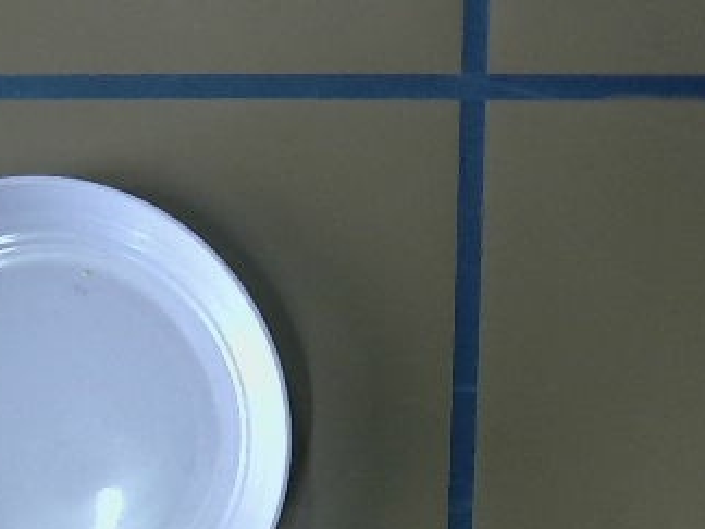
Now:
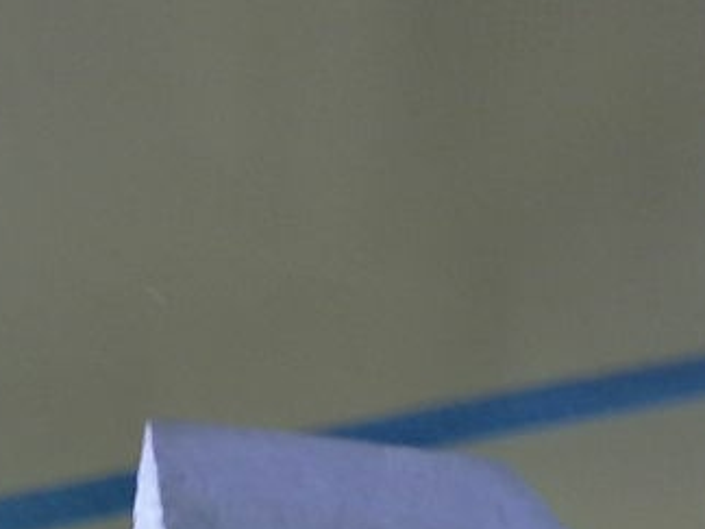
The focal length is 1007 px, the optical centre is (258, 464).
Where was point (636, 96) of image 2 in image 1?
out of view
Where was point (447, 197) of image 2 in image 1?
out of view
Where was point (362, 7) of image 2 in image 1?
out of view
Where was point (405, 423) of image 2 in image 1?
out of view
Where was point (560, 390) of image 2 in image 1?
out of view
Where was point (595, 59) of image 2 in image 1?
out of view
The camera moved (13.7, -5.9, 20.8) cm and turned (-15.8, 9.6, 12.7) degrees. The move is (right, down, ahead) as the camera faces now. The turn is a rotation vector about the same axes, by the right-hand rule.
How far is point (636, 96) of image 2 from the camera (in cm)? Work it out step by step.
In image 1: out of view, so can't triangulate
Depth by eye ≈ 21.0 cm
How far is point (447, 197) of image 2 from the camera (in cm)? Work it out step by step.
In image 1: out of view, so can't triangulate
Depth by eye ≈ 21.2 cm
